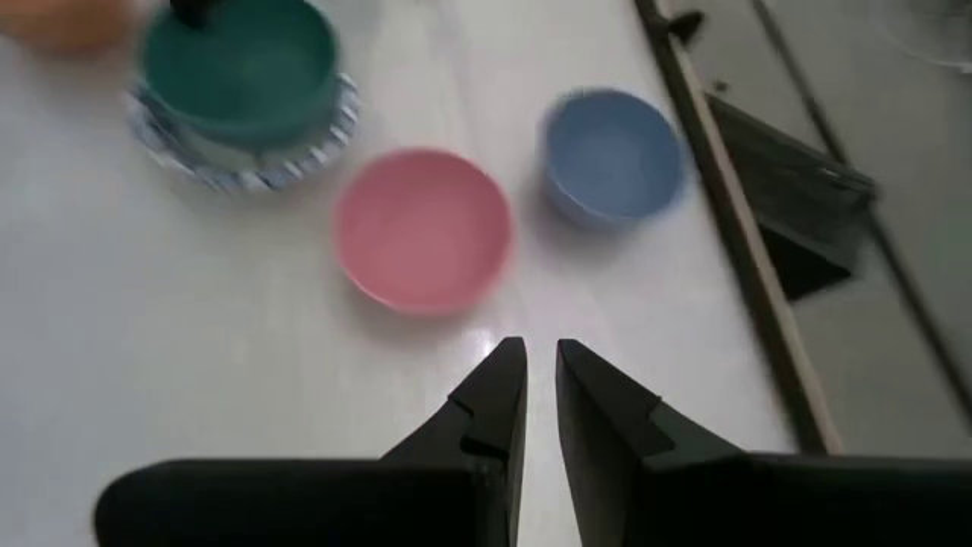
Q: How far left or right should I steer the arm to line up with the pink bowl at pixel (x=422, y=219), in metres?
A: left: 0.074
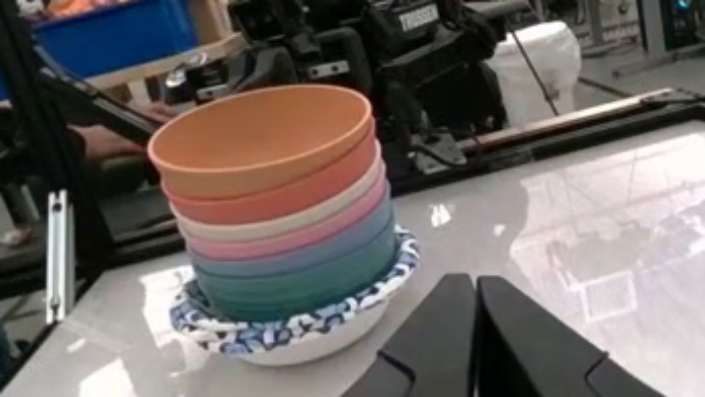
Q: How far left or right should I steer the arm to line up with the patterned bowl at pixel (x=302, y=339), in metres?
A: left: 0.079
